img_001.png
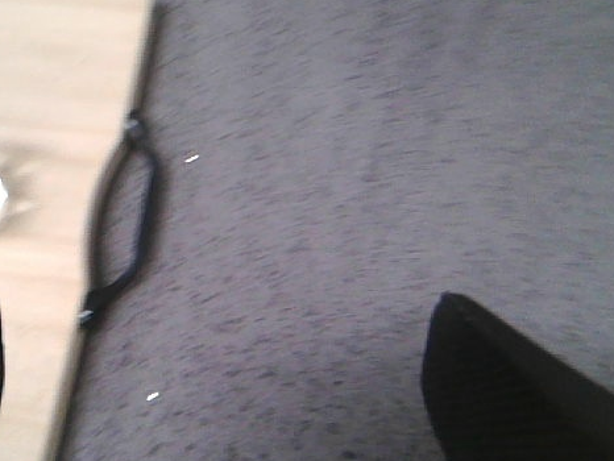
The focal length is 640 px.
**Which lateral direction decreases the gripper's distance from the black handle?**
left

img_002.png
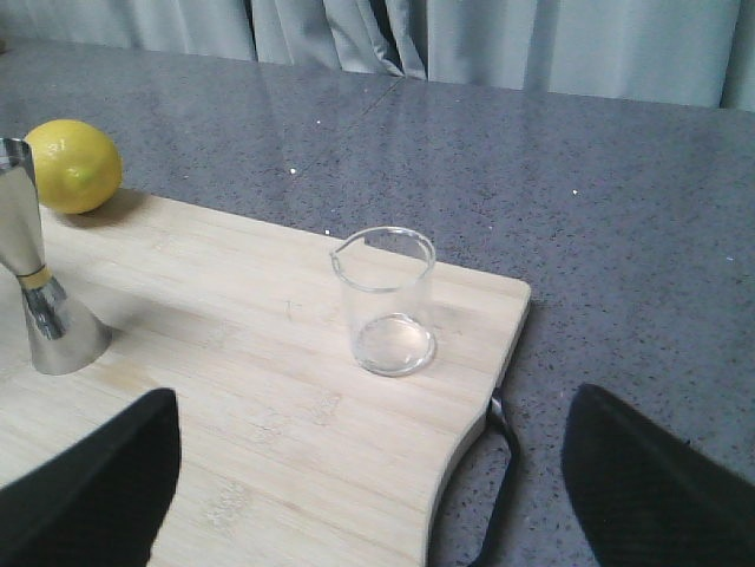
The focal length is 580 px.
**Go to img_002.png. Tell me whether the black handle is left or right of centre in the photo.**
right

